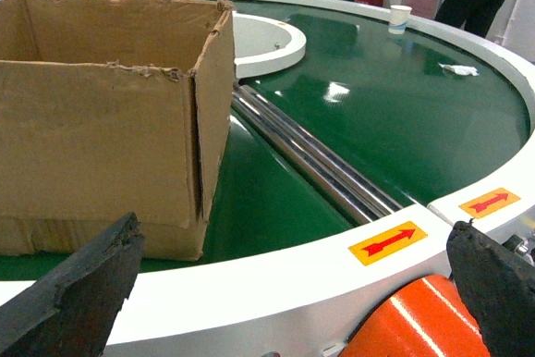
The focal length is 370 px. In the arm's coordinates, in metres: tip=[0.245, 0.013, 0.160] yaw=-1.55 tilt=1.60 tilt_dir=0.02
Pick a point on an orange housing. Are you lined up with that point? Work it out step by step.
Orange housing: at (420, 320)
Where the gripper would land if lowered straight down: below the image
Gap right in the image: about 0.119 m
Gap up in the image: about 0.108 m
Image right, in the arm's axes = (cos(yaw), sin(yaw)) = (cos(-1.55), sin(-1.55)) = (0.021, -1.000)
Image up, in the arm's axes = (-sin(yaw), cos(yaw)) = (1.000, 0.021)
Move = gap right * image right + gap up * image up = 0.119 * (0.021, -1.000) + 0.108 * (1.000, 0.021) = (0.110, -0.117) m
Goal = tip + move = (0.245, 0.013) + (0.110, -0.117) = (0.355, -0.104) m
Length of the move = sqrt(0.110^2 + (-0.117)^2) = 0.161 m
Lined up (within 0.02 m)? 0.161 >= 0.02, so no
